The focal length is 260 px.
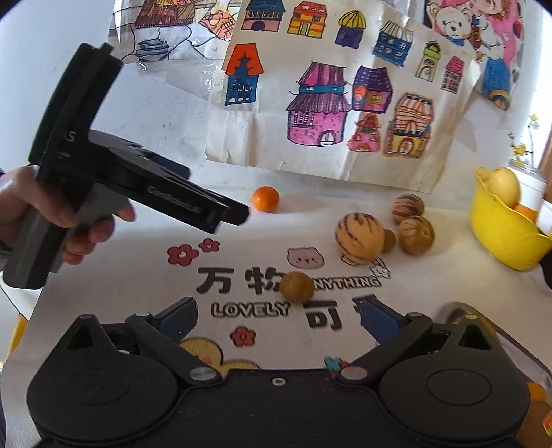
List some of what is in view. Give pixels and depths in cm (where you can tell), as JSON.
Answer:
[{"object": "yellow plastic bowl", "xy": [503, 237]}, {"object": "small round brown fruit", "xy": [296, 286], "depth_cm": 20.9}, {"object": "white printed cloth", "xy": [137, 275], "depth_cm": 21.0}]

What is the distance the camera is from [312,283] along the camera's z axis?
0.214 meters

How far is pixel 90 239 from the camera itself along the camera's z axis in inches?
5.92

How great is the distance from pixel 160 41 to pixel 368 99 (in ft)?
0.868

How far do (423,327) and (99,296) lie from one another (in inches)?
9.22

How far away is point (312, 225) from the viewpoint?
0.309 metres

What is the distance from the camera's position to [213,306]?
0.201m

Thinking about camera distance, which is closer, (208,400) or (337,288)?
(208,400)

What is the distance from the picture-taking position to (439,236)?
0.335m

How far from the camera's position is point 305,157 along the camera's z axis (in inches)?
12.64

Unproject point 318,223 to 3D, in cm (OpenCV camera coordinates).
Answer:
(4.8, -1.8, 31.4)

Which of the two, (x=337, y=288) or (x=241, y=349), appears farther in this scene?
(x=337, y=288)

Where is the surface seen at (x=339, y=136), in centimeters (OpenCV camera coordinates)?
(7.9, -13.0, 30.9)

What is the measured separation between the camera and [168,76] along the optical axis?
242 millimetres

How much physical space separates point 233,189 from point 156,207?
0.679 ft

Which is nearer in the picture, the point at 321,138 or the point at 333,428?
the point at 333,428

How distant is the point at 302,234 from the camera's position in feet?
0.962

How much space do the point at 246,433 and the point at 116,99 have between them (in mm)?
357
